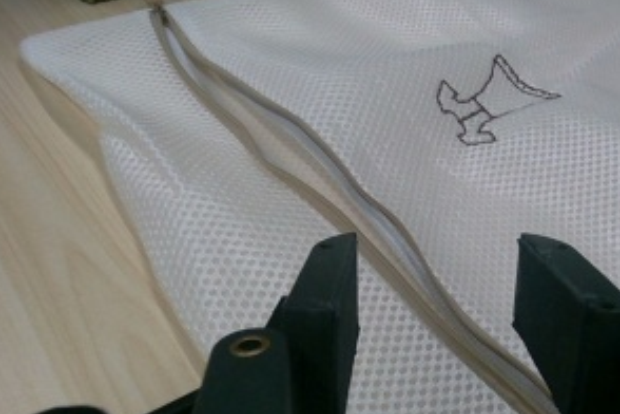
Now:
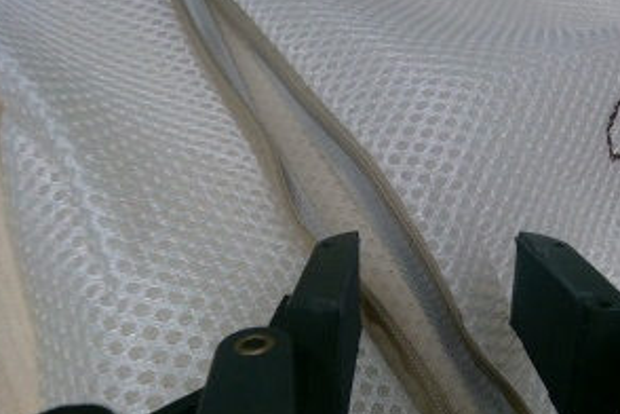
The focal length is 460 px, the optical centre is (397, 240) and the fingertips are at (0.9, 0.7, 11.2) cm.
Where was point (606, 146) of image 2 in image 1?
[437, 106]
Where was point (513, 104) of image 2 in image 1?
[380, 93]
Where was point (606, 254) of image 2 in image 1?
[446, 160]
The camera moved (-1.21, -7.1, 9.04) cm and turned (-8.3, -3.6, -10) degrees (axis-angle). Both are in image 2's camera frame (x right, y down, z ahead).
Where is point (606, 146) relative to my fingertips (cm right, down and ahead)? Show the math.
In image 1: (437, 106)
Lens distortion: small
Corrected for the turn = (437, 106) rotated by (8.3, 3.6, 10) degrees = (499, 41)
Shift in x = 499 - 606 = -107 px
Pixels from centre = 499 - 397 = 102 px
Depth = (focal length * move right - pixels from centre * move ahead) / shift = (460 * (-1.21) - 102 * 9.04) / (-107) = (-556.6 - 922.08) / (-107) = -1478.68 / (-107) = 13.8 cm
Right of the camera = (x - centre x) * depth / focal length = (606 - 397) * 13.8 / 460 = 6.3 cm
Down from the camera = (y - centre y) * depth / focal length = (146 - 240) * 13.8 / 460 = -2.8 cm
Offset = (right, down, depth) - fingertips = (6.3, -2.8, 13.8) - (0.9, 0.7, 11.2) = (5.4, -3.5, 2.6) cm
Between the fingers? no
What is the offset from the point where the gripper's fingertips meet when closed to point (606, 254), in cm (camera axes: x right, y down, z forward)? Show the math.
In image 1: (446, 160)
Lens distortion: small
Corrected for the turn = (446, 160) rotated by (8.3, 3.6, 10) degrees = (497, 101)
Shift in y = 101 - 254 = -153 px
Pixels from centre = 101 - 240 = -139 px
Depth = (focal length * move down - pixels from centre * move ahead) / shift = (460 * (-7.1) - (-139) * 9.04) / (-153) = (-3266 - (-1256.56)) / (-153) = -2009.44 / (-153) = 13.1 cm
Right of the camera = (x - centre x) * depth / focal length = (606 - 397) * 13.1 / 460 = 6.0 cm
Down from the camera = (y - centre y) * depth / focal length = (254 - 240) * 13.1 / 460 = 0.4 cm
Offset = (right, down, depth) - fingertips = (6.0, 0.4, 13.1) - (0.9, 0.7, 11.2) = (5.1, -0.3, 1.9) cm
Between the fingers? no
